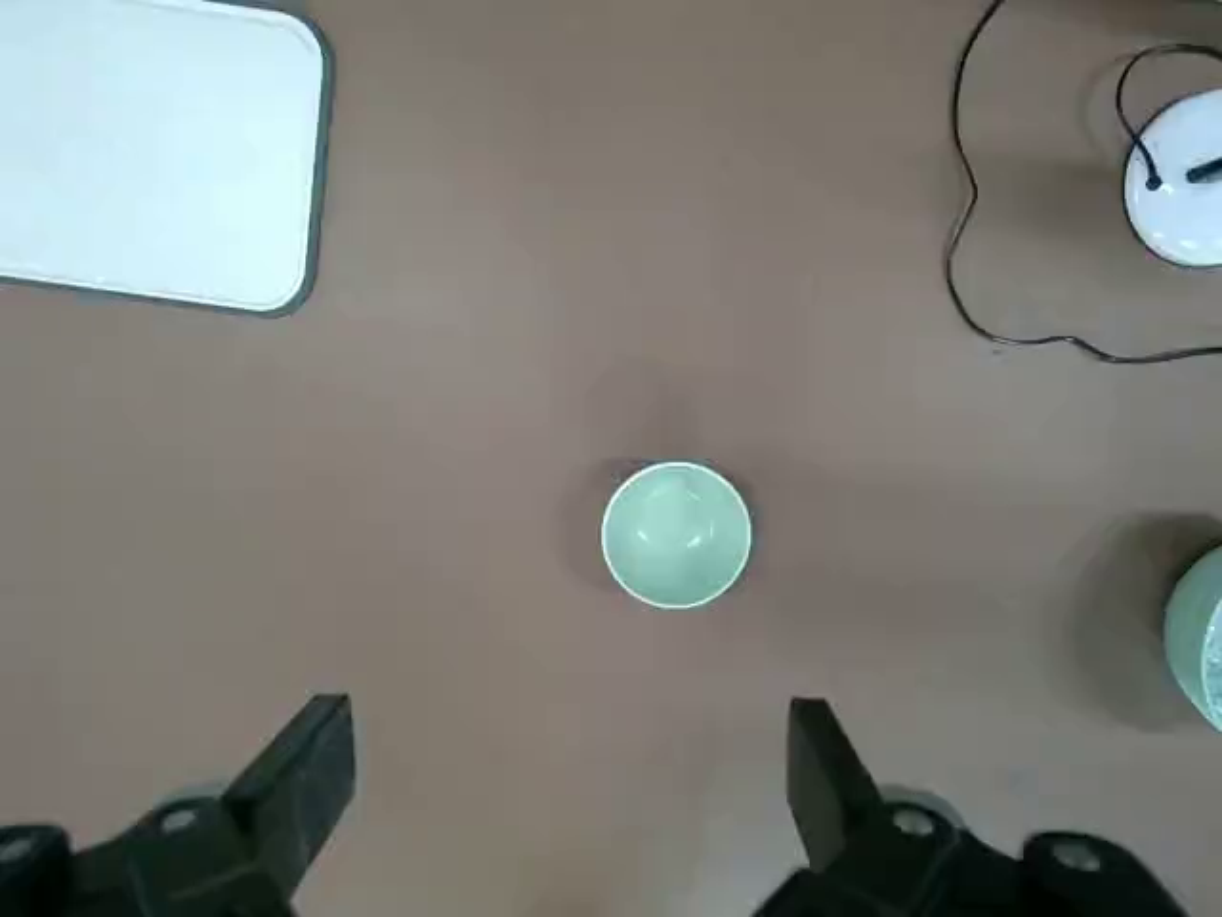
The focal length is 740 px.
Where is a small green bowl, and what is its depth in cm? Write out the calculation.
Pixel: (676, 520)
Opposite edges: (602, 535), (751, 535)
Size in pixels = 751 - 602 = 149 px
Real size ~ 12.3 cm
Depth = focal length * real size / size in pixels = 740 * 12.3 / 149 = 61.1 cm
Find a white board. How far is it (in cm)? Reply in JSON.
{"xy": [163, 123], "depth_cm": 60.4}
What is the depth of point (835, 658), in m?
0.663
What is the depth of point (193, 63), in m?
0.598
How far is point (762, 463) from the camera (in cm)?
64.4
